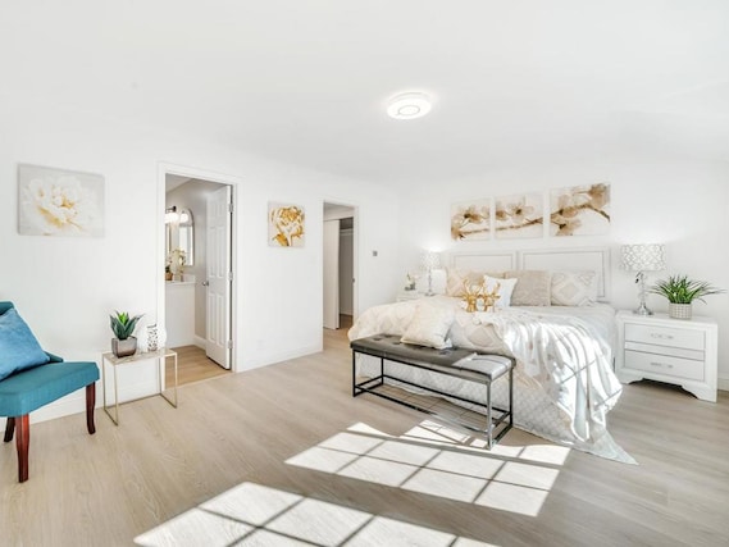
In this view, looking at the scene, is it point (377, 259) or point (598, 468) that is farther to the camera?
point (377, 259)

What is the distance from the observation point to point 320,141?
3.42 meters

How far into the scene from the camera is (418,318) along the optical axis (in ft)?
9.58

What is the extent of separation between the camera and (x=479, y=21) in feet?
5.72

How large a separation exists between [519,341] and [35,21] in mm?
3523

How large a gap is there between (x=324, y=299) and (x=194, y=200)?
2984 mm

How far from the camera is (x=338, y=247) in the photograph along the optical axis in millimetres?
7023

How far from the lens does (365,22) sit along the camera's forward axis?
5.69 feet

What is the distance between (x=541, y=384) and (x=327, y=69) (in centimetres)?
257

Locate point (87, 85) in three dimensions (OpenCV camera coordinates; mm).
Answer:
(-1981, -1345, 2282)

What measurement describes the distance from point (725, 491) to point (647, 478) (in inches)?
13.3

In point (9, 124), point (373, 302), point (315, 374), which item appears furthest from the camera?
point (373, 302)

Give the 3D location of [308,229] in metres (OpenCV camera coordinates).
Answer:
(-0.77, -0.58, 4.43)

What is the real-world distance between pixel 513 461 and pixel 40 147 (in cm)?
409

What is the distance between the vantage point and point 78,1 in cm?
155

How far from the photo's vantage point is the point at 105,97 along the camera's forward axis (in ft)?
8.07

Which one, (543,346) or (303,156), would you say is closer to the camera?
(543,346)

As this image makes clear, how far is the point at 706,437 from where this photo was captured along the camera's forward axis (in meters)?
2.48

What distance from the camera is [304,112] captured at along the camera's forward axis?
2747 mm

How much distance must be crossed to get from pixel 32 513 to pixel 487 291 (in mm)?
3824

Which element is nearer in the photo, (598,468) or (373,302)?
(598,468)

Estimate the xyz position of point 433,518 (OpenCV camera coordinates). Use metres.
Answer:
(0.33, 1.20, 1.66)

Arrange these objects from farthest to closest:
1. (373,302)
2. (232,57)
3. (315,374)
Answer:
(373,302)
(315,374)
(232,57)
